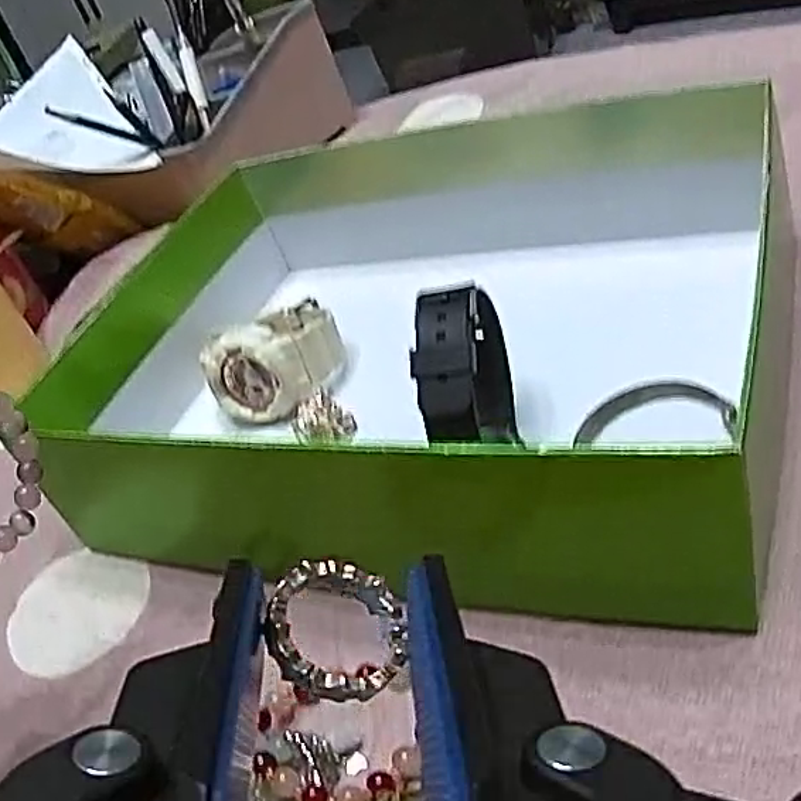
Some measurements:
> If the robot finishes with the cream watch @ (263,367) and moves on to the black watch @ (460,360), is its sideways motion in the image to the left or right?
Right.
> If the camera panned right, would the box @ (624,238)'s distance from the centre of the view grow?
No.
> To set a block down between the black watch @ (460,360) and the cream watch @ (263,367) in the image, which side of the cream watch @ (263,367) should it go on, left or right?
Right.
